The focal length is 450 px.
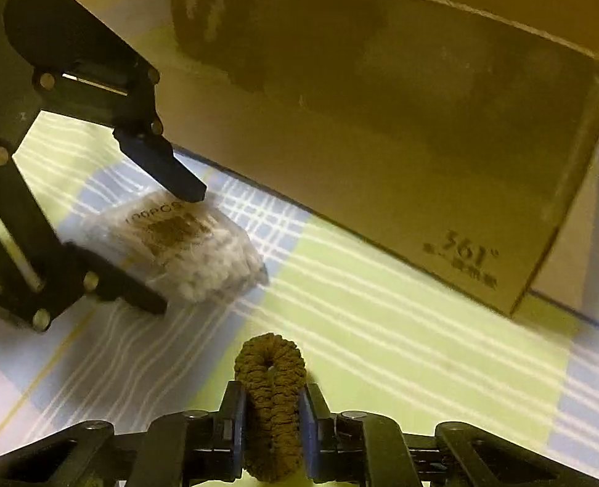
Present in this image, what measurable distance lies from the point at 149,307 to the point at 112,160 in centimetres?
12.9

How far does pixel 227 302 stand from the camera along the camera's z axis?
8.29 inches

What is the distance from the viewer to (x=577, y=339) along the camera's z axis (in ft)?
0.597

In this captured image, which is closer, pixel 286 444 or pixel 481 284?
pixel 286 444

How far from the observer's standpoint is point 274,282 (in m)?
0.216

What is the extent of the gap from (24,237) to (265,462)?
113mm

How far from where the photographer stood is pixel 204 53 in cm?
19.5

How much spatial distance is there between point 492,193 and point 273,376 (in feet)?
0.321

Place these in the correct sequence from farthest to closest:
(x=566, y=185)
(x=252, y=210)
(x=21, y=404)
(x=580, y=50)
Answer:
1. (x=252, y=210)
2. (x=21, y=404)
3. (x=566, y=185)
4. (x=580, y=50)

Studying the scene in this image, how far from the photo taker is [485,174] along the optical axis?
14.9 cm

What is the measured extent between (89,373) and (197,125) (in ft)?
0.466

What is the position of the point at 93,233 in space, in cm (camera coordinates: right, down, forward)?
(-11.3, -0.7, 23.7)

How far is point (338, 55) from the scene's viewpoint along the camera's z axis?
6.00 inches

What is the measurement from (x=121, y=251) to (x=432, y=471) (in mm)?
189

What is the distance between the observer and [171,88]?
23.3 centimetres

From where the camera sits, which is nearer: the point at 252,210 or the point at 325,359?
the point at 325,359

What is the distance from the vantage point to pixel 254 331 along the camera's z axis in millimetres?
201

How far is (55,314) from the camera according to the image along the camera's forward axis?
15.5 cm

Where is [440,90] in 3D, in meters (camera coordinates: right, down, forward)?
(0.045, -0.049, 0.136)

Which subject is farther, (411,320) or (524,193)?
(411,320)

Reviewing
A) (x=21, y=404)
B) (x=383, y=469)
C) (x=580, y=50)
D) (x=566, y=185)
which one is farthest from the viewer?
(x=21, y=404)

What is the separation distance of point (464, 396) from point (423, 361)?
24mm

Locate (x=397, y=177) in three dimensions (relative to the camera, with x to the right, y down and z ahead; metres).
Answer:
(0.039, -0.026, 0.179)
